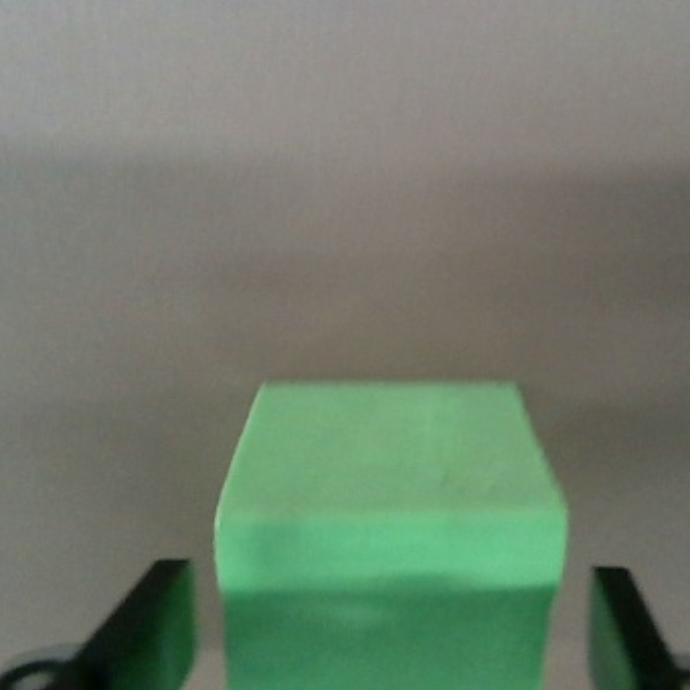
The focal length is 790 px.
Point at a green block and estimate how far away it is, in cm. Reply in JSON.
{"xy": [391, 516], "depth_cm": 12.6}
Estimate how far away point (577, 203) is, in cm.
17.2
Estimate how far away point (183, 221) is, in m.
0.168
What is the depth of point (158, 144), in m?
0.162
